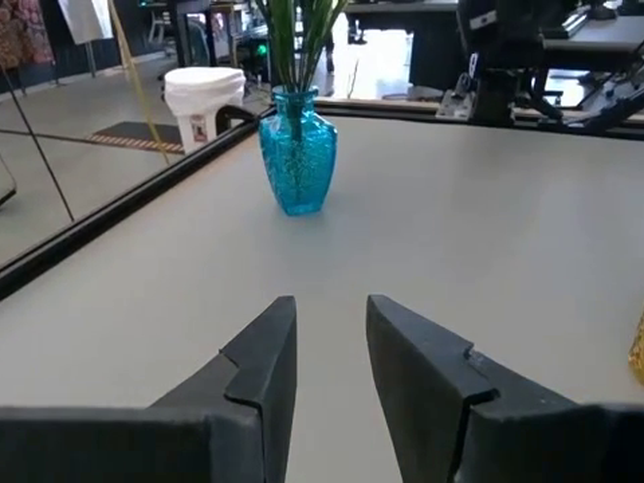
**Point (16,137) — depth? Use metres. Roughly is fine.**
3.48 m.

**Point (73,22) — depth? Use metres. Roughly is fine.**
4.62 m.

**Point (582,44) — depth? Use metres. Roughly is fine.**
1.04 m.

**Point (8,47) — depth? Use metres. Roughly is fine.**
4.11 m.

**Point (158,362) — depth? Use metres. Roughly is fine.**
0.29 m.

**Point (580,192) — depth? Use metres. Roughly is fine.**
0.50 m.

